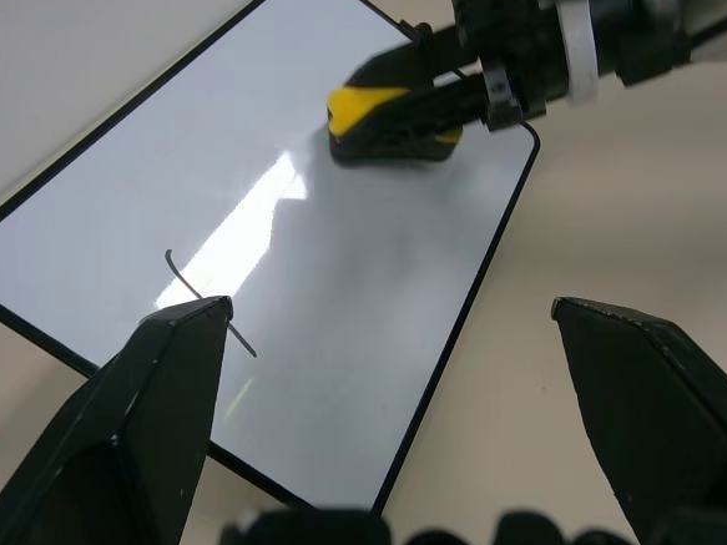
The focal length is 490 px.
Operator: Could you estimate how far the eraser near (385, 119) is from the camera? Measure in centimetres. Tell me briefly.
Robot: I'd estimate 22.8cm.
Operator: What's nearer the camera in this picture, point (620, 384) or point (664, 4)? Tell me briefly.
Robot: That's point (620, 384).
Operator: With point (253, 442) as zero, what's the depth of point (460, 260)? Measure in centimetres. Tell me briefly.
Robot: By about 8.4cm.
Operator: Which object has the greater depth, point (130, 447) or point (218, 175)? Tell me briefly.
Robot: It would be point (218, 175).
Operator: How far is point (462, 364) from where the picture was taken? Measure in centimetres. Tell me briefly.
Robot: I'd say 26.4cm.
